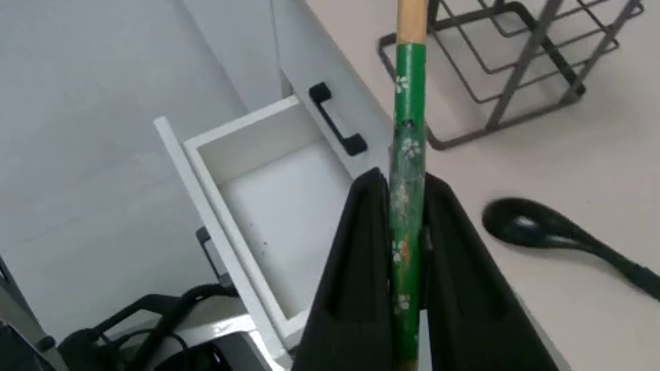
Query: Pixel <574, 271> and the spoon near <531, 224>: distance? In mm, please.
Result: 53 mm
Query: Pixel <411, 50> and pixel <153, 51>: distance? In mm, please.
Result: 1419 mm
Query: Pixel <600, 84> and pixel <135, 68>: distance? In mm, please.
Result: 1279 mm
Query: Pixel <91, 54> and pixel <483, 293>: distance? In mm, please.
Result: 1538 mm
